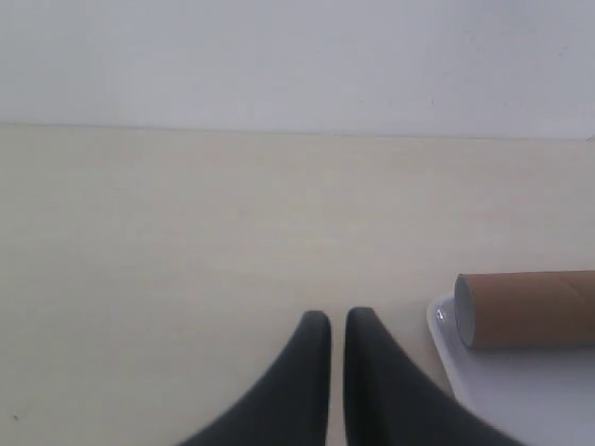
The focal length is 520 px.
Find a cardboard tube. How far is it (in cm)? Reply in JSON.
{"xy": [570, 308], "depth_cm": 31.7}
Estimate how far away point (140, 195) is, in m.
0.519
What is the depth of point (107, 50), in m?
0.612
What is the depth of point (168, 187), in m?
0.536
